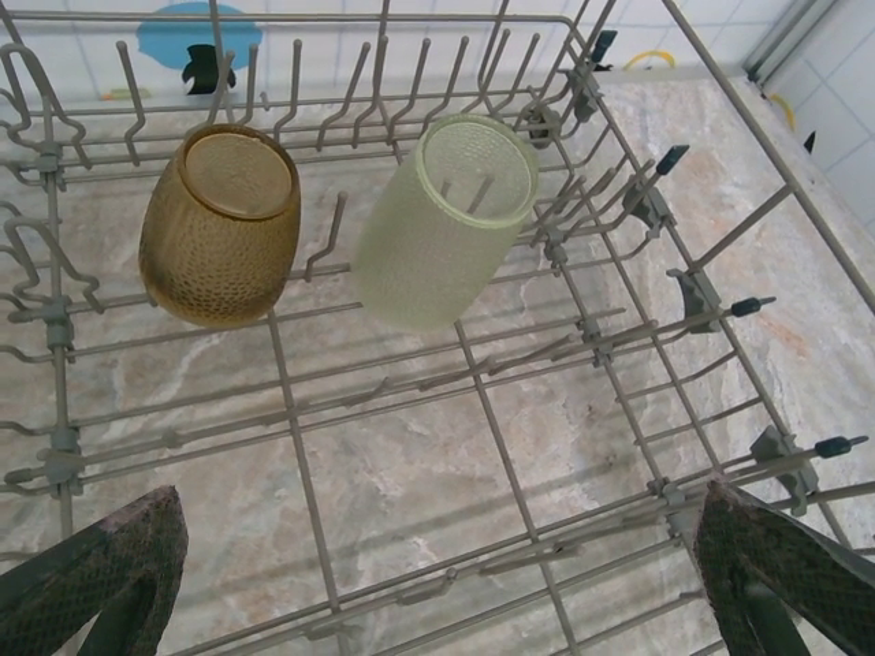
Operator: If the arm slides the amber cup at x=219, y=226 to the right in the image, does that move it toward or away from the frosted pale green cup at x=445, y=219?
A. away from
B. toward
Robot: B
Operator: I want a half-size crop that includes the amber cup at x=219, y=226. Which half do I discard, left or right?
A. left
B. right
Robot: B
